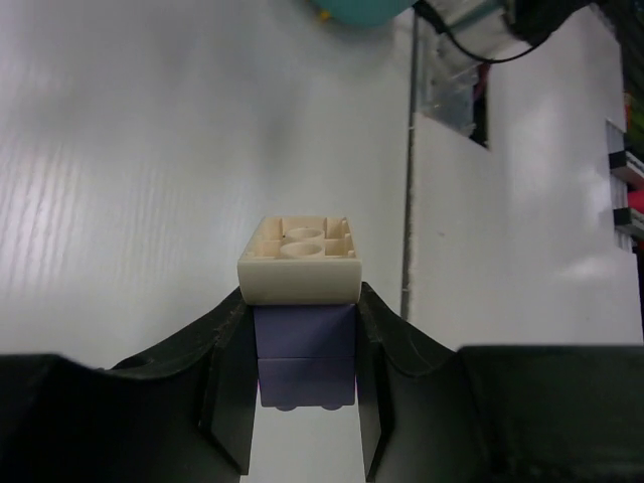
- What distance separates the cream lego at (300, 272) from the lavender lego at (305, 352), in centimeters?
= 3.5
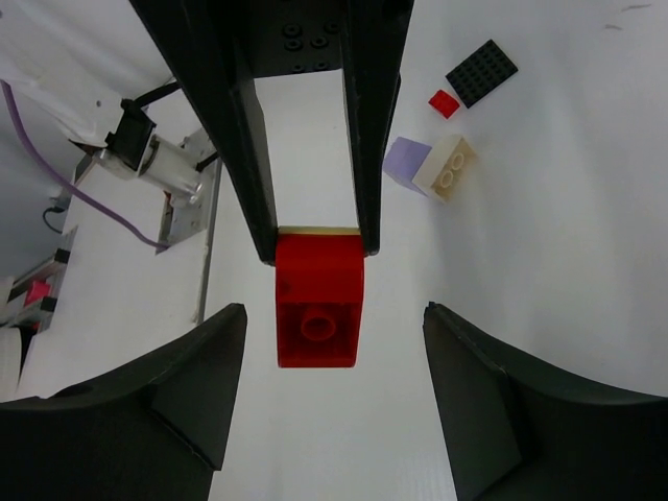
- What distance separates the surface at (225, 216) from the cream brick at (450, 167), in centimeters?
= 32.4
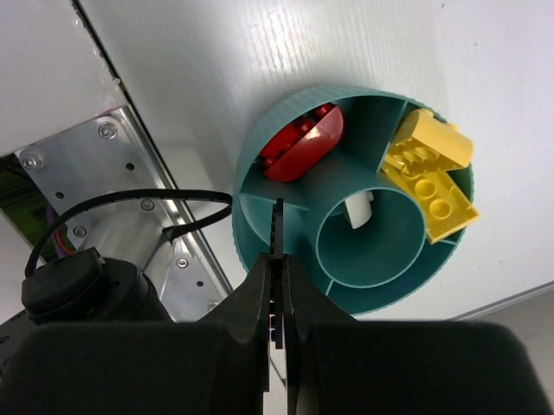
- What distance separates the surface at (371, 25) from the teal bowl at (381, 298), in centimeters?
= 19.7
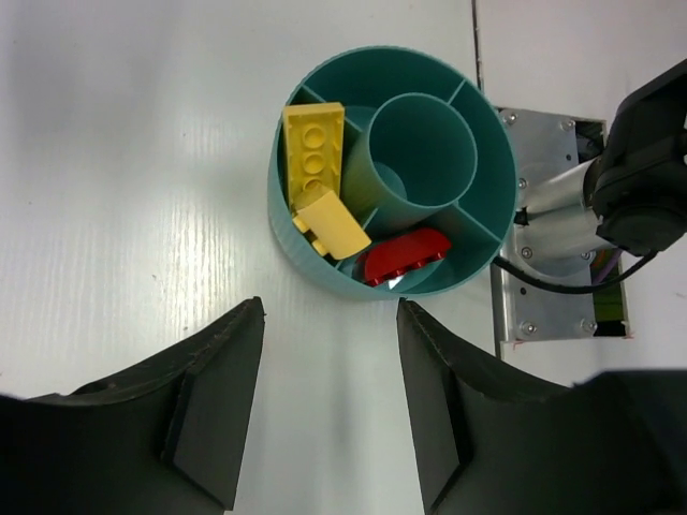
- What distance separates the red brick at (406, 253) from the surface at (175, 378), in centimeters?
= 20.1
